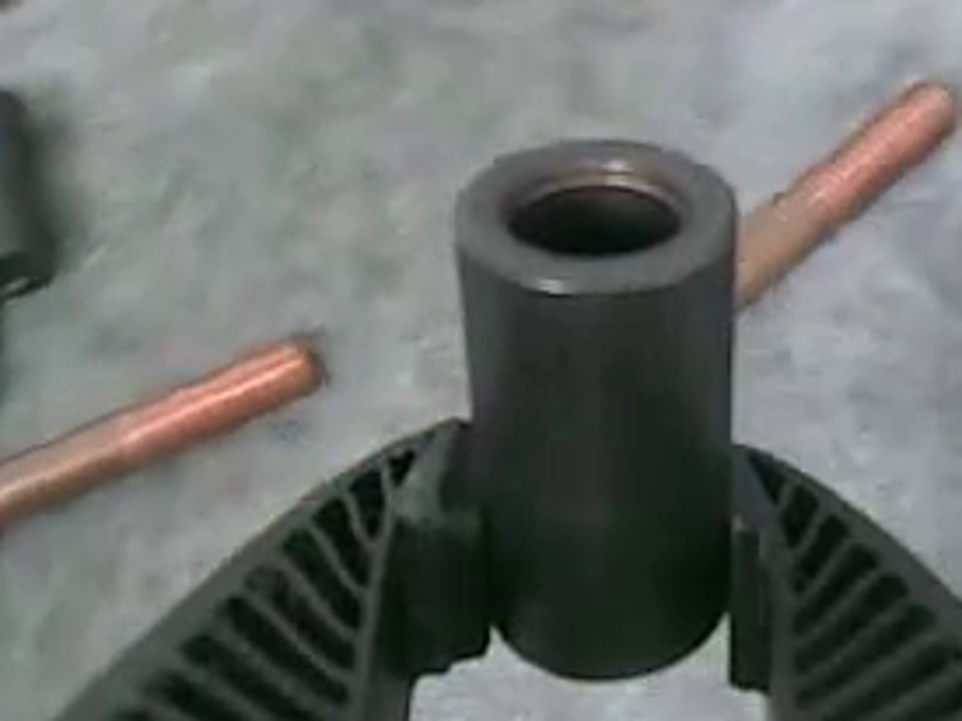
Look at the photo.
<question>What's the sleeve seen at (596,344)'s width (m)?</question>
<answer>It measures about 0.019 m.</answer>
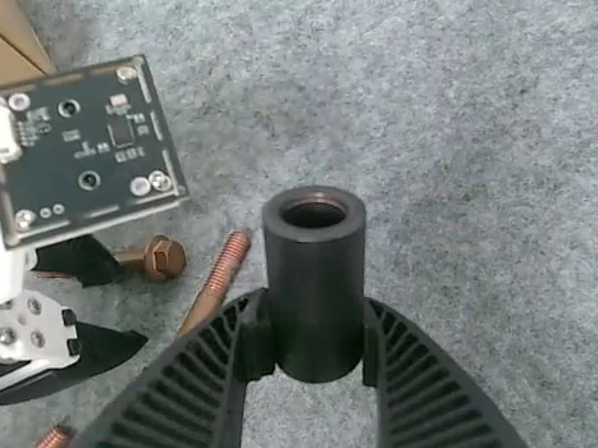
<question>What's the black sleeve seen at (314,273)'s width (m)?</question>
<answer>It measures about 0.020 m.</answer>
